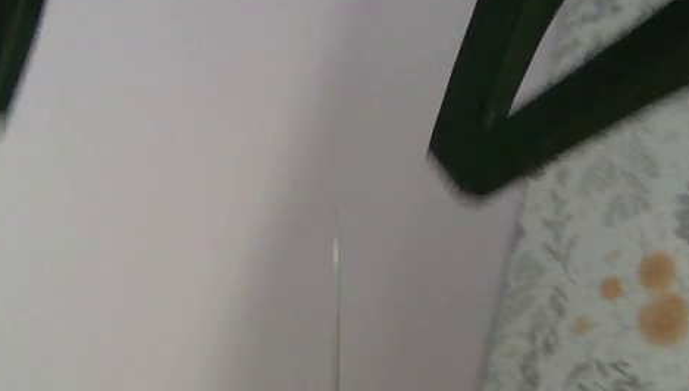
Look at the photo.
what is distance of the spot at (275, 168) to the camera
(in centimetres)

48.3 centimetres

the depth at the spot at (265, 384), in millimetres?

452 millimetres

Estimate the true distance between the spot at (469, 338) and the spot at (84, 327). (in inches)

13.3 inches

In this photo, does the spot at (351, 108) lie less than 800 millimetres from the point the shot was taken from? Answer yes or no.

Yes

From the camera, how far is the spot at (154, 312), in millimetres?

414 millimetres

